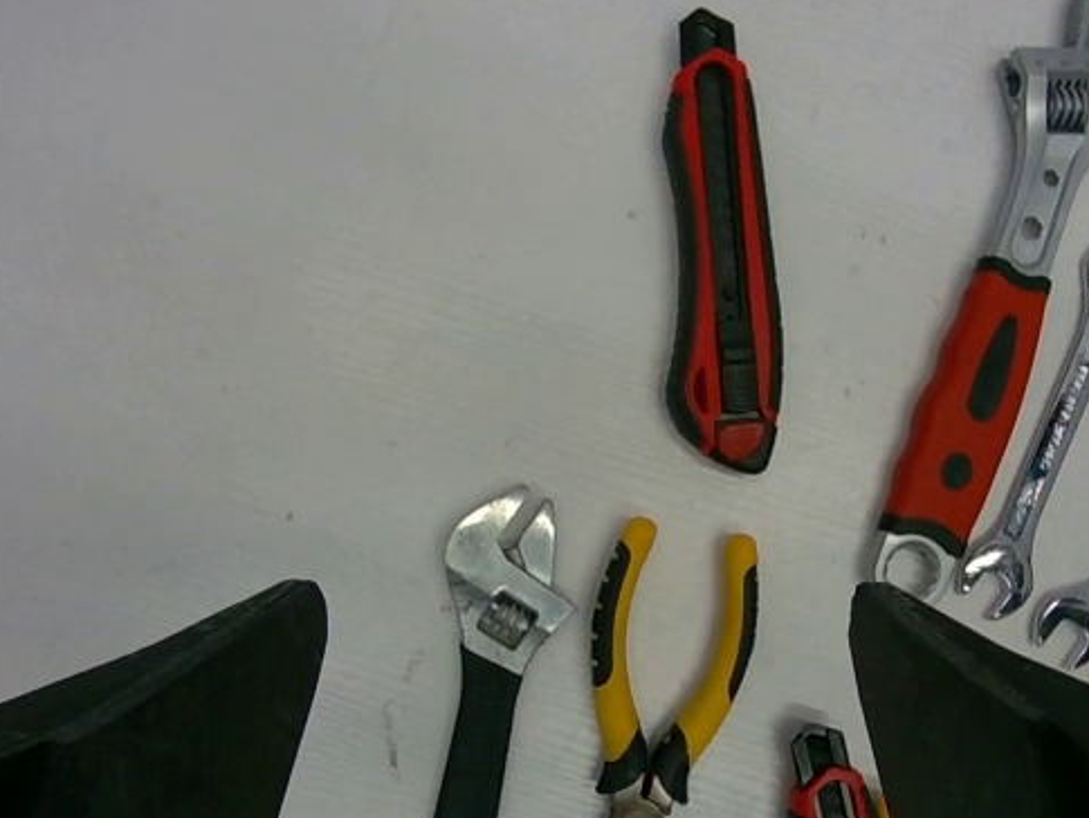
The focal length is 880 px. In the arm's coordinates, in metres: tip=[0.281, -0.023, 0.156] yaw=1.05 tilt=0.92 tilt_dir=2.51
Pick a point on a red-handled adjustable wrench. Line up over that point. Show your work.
Red-handled adjustable wrench: pixel (1078, 93)
Going straight down, the gripper lands at: (540, 565)
Error right in the picture ≈ 0.198 m
Error up in the picture ≈ 0.170 m
Picture right, in the arm's axes = (cos(yaw), sin(yaw)) = (cos(1.05), sin(1.05)) = (0.498, 0.867)
Picture up, in the arm's axes = (-sin(yaw), cos(yaw)) = (-0.867, 0.498)
Move = error right × picture right + error up × picture up = 0.198 × (0.498, 0.867) + 0.170 × (-0.867, 0.498) = (-0.049, 0.256) m
Goal = tip + move = (0.281, -0.023) + (-0.049, 0.256) = (0.232, 0.233) m
Distance to move = √((-0.049)² + 0.256²) = 0.261 m
Already lined up (within 0.02 m)? 0.261 ≥ 0.02, so no
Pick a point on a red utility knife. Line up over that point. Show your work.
Red utility knife: pixel (726, 378)
Going straight down, the gripper lands at: (540, 565)
Error right in the picture ≈ 0.062 m
Error up in the picture ≈ 0.062 m
Picture right, in the arm's axes = (cos(yaw), sin(yaw)) = (cos(1.05), sin(1.05)) = (0.498, 0.867)
Picture up, in the arm's axes = (-sin(yaw), cos(yaw)) = (-0.867, 0.498)
Move = error right × picture right + error up × picture up = 0.062 × (0.498, 0.867) + 0.062 × (-0.867, 0.498) = (-0.023, 0.085) m
Goal = tip + move = (0.281, -0.023) + (-0.023, 0.085) = (0.258, 0.062) m
Distance to move = √((-0.023)² + 0.085²) = 0.088 m
Already lined up (within 0.02 m)? 0.088 ≥ 0.02, so no
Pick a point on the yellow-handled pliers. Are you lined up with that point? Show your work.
Yellow-handled pliers: pixel (645, 783)
Going straight down, the gripper lands at: (540, 565)
Error right in the picture ≈ 0.036 m
Error up in the picture ≈ -0.076 m
Picture right, in the arm's axes = (cos(yaw), sin(yaw)) = (cos(1.05), sin(1.05)) = (0.498, 0.867)
Picture up, in the arm's axes = (-sin(yaw), cos(yaw)) = (-0.867, 0.498)
Move = error right × picture right + error up × picture up = 0.036 × (0.498, 0.867) + (-0.076) × (-0.867, 0.498) = (0.084, -0.007) m
Goal = tip + move = (0.281, -0.023) + (0.084, -0.007) = (0.365, -0.030) m
Distance to move = √(0.084² + (-0.007)²) = 0.084 m
Lined up (within 0.02 m)? 0.084 ≥ 0.02, so no
